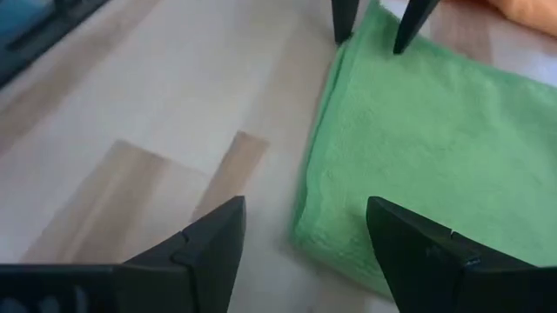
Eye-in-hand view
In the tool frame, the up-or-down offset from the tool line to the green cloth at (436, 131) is 1.5 cm up.
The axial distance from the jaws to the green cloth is 5.4 cm.
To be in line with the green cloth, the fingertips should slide 7.6 cm to the right.
